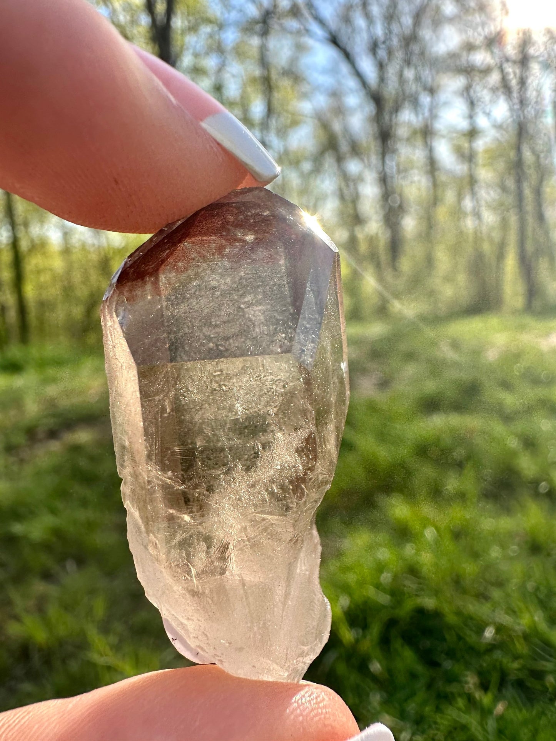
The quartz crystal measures 2.1 cm across.
